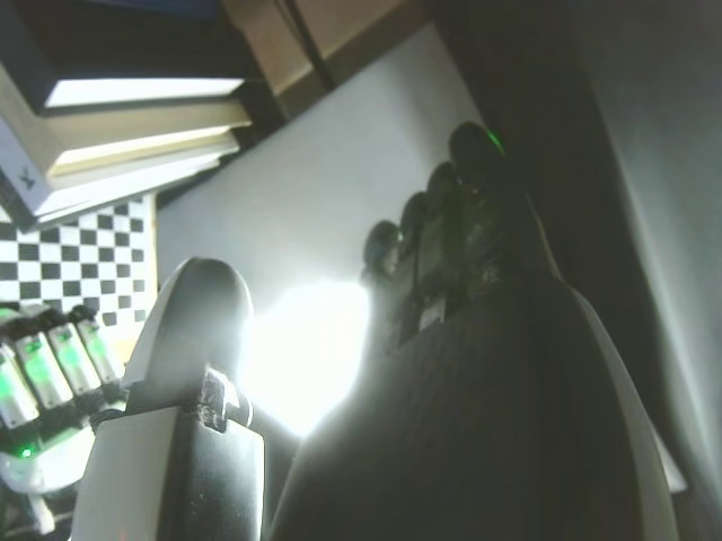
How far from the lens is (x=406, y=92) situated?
0.29 m

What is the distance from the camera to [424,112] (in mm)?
294

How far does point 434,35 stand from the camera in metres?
0.29
